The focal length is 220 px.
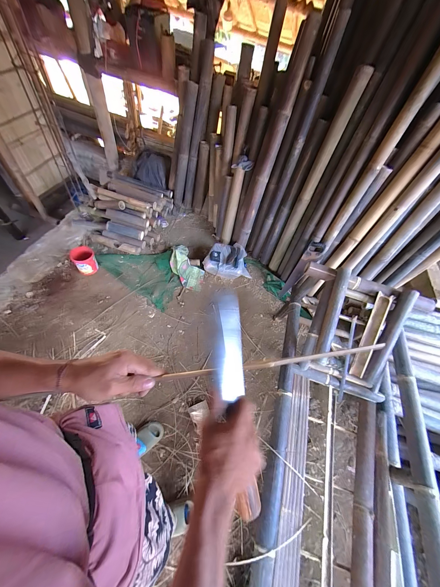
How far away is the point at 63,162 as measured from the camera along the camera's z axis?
1835 millimetres

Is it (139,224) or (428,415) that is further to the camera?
(139,224)

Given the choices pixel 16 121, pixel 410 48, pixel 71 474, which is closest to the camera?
pixel 71 474

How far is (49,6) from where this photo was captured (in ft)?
4.839

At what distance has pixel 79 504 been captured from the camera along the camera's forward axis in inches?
11.22

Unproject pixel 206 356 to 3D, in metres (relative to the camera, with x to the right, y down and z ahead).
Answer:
(-0.085, 0.393, 1.377)

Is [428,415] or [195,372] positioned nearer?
[195,372]

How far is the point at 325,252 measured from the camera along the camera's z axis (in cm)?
150.2

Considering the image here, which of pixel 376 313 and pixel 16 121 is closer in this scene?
pixel 376 313

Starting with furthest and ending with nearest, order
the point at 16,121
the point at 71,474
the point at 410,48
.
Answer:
1. the point at 16,121
2. the point at 410,48
3. the point at 71,474

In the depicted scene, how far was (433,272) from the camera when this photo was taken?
6.305 feet

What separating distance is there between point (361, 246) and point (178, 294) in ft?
4.247

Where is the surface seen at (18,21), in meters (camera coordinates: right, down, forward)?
(-0.985, -1.325, 1.069)

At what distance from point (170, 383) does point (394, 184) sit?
1706 mm

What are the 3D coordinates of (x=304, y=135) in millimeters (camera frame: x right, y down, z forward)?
(529, -991, 1377)

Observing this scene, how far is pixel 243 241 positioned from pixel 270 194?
402 mm

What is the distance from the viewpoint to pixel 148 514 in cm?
49.1

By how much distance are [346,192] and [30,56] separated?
1939 millimetres

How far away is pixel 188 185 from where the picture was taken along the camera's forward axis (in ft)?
6.489

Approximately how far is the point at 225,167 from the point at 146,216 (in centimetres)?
72.8

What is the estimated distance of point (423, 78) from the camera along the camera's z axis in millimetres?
975

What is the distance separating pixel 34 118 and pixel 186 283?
1583mm

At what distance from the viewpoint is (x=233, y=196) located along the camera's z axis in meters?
1.740
